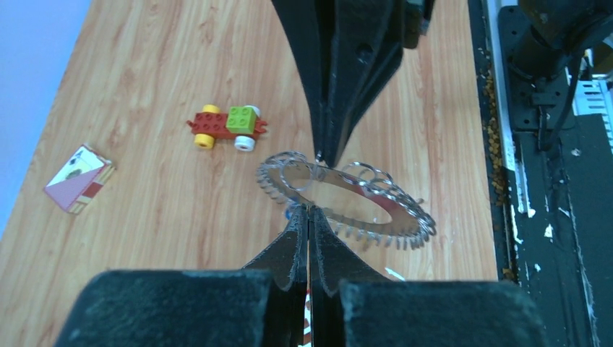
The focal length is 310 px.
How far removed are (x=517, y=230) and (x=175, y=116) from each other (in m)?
0.51

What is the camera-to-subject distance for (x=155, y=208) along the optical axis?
451 millimetres

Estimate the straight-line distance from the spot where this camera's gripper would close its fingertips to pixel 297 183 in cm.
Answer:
7.6

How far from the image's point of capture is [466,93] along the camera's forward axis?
0.43m

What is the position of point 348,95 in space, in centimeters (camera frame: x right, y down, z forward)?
(1.7, -3.9, 15.1)

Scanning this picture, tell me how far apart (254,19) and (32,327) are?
0.57 metres

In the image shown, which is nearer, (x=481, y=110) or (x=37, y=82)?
(x=481, y=110)

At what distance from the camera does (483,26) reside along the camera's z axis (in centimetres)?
46.2

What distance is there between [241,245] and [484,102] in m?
0.39

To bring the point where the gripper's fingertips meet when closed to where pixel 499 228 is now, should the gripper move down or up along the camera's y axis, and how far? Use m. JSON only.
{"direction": "down", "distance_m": 0.045}

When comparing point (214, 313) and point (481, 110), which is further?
point (481, 110)

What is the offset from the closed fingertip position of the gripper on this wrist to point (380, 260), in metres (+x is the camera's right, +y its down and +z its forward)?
(0.084, 0.084, 0.228)

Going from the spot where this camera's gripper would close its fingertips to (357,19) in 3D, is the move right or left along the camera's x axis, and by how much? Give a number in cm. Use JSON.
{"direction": "right", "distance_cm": 1.9}

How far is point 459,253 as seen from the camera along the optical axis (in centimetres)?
36.6

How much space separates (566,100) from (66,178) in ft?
2.32

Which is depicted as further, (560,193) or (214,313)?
(560,193)

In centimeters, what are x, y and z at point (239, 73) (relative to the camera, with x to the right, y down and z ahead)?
(-11.7, -16.7, 50.4)

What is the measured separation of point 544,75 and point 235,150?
42.7 cm

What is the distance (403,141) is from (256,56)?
0.28 meters

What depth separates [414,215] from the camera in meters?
0.21

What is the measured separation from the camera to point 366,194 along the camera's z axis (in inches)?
7.97

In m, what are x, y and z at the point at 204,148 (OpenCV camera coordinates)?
(-0.161, -0.042, 0.470)

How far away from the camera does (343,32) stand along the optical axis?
127 millimetres

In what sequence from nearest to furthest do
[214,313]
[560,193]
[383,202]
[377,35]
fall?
[214,313] → [377,35] → [383,202] → [560,193]

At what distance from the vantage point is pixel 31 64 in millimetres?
529

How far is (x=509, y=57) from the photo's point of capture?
0.42m

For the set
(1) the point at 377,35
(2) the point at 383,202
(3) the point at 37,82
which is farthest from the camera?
(3) the point at 37,82
